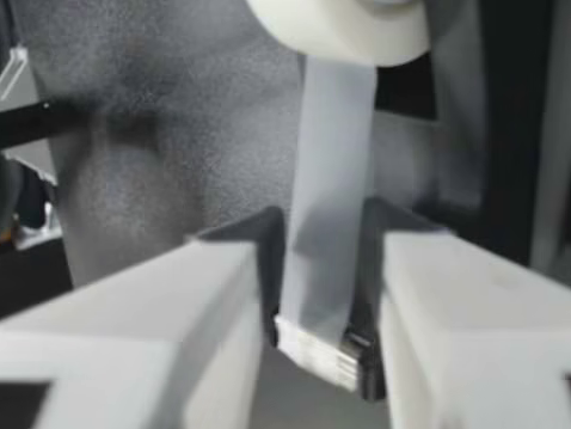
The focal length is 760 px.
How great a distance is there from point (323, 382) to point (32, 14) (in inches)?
9.03

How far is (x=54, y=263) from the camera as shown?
1.77 metres

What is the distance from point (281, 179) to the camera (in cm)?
26.7

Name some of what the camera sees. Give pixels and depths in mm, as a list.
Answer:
- tape strip (327,196): 153 mm

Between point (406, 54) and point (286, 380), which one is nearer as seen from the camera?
point (406, 54)

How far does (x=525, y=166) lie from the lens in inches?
6.19

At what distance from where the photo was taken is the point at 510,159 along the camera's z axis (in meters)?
0.15

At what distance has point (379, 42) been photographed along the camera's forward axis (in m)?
0.15

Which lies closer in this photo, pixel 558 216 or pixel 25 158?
pixel 558 216

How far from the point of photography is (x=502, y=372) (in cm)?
6.2

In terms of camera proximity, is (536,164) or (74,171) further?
(74,171)

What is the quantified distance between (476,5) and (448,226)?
0.05 m

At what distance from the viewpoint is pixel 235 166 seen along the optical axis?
284 mm

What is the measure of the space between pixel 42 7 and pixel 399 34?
10.22 inches

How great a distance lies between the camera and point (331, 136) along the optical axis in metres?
0.15

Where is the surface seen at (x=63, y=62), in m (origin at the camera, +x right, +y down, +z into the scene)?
(-0.105, -0.072, 0.364)

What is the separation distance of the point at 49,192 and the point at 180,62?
46.1cm

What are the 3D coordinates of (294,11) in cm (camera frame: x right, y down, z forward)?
(0.2, -3.8, 14.2)
